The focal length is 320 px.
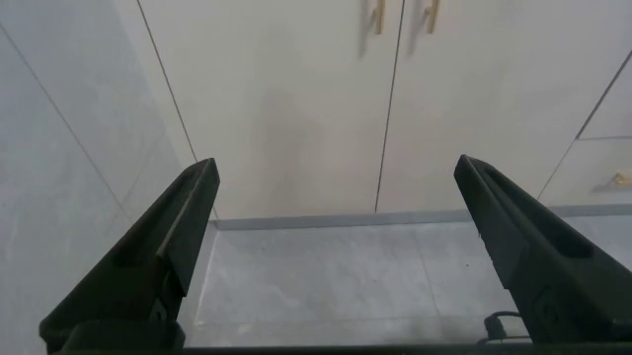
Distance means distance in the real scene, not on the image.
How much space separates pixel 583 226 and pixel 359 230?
65.7 centimetres

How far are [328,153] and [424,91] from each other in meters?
0.221

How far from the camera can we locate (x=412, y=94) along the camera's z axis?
59.7 centimetres

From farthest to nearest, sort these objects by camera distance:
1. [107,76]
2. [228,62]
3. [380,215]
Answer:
[380,215]
[228,62]
[107,76]

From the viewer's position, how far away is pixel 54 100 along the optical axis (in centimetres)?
36.8

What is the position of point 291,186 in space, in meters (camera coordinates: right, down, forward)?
(-0.053, 0.015, 0.737)

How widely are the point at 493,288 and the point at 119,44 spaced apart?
2.977 feet

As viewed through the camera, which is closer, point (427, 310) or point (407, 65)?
point (407, 65)

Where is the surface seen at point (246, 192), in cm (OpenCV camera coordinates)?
(-15.8, 2.9, 74.5)

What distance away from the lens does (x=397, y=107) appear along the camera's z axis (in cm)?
61.5

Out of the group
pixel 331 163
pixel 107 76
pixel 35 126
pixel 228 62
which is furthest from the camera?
pixel 331 163

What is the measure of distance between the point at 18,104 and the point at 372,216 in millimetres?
761

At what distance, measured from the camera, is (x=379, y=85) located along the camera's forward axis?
1.903 ft

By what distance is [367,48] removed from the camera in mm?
534

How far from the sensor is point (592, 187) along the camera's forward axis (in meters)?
0.809

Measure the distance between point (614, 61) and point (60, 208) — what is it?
89.9 cm

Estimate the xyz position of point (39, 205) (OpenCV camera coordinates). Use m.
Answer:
(-0.296, 0.028, 0.344)

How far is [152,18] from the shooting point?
1.593 feet

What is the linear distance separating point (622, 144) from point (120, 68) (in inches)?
39.90

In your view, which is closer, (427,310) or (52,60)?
(52,60)

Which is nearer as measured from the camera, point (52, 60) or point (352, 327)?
point (52, 60)

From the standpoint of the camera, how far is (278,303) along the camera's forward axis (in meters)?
0.755

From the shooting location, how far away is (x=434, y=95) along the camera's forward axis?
60.2 centimetres
